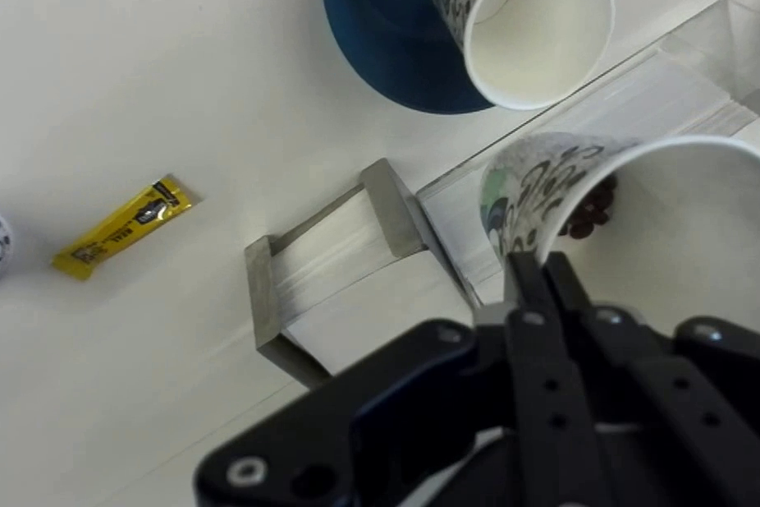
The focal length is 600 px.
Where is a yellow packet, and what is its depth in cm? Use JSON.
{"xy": [162, 201], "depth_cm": 44.3}
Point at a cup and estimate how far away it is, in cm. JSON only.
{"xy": [695, 249], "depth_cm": 21.7}
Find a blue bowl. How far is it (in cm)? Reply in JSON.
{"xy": [396, 43], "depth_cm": 41.9}
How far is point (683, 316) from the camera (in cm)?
21.6
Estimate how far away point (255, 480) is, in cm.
8.4
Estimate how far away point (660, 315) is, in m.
0.223
